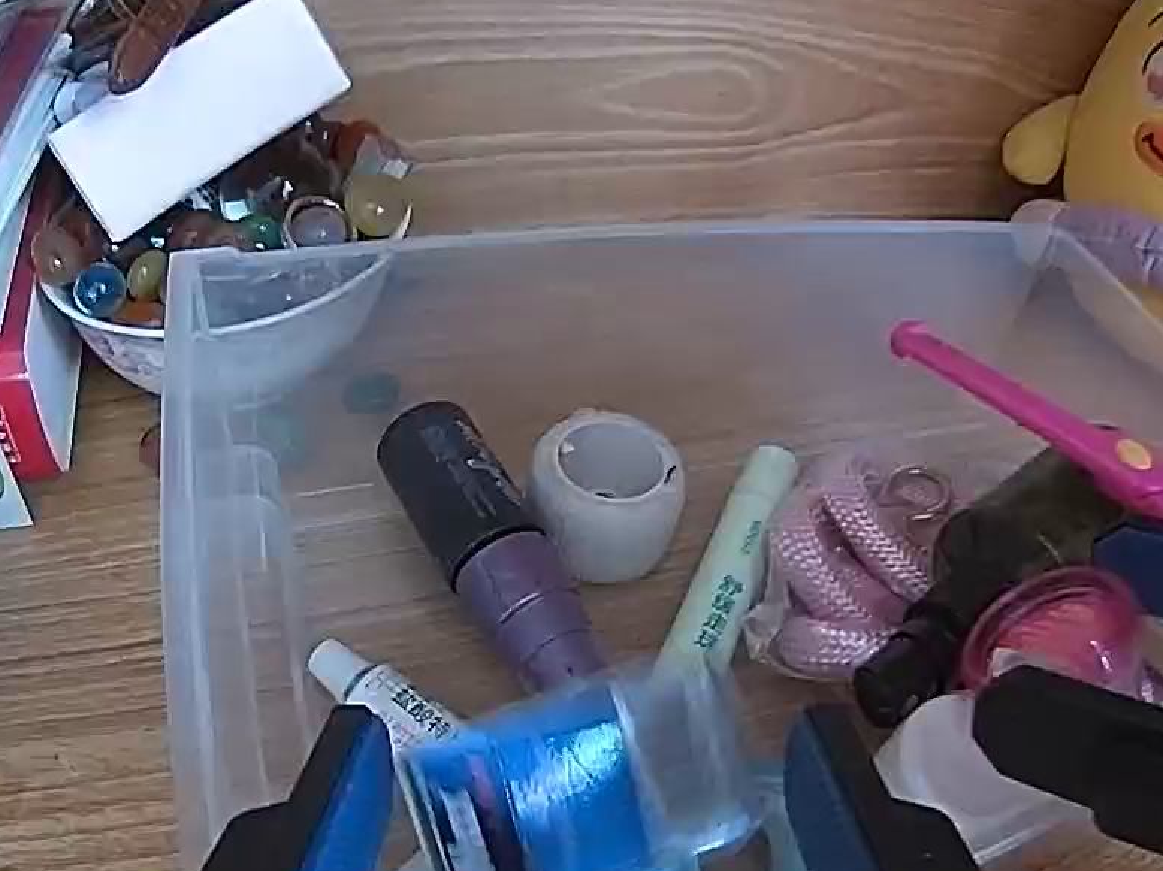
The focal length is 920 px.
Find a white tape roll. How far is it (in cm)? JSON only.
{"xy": [604, 493], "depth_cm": 23.2}
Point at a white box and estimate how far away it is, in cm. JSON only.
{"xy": [204, 105], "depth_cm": 19.2}
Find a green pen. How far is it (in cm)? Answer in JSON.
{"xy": [721, 575], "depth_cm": 21.4}
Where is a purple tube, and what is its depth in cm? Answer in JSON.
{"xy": [495, 547], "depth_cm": 20.1}
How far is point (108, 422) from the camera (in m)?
0.248
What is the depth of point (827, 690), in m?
0.215
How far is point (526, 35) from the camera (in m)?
0.280
